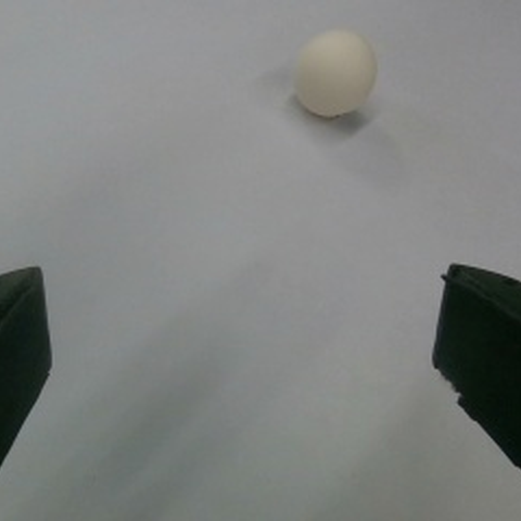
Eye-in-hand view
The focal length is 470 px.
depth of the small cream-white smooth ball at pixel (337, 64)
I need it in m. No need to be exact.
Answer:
0.22 m
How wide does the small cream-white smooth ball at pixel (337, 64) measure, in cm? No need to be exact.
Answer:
4 cm
